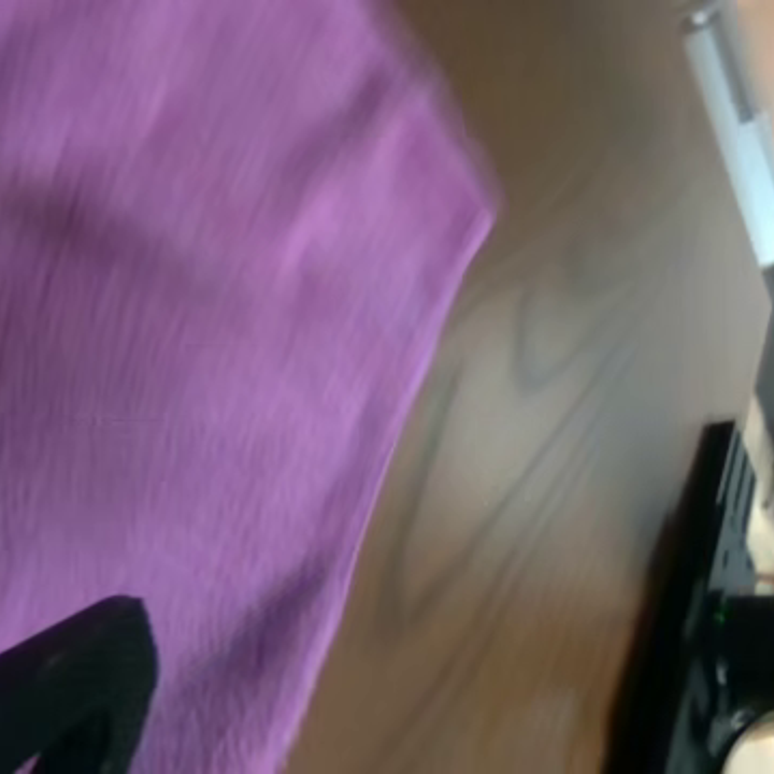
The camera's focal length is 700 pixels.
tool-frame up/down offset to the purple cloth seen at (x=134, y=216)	Up: 0.032 meters
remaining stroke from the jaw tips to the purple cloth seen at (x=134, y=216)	0.115 meters
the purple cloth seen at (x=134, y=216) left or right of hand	Left
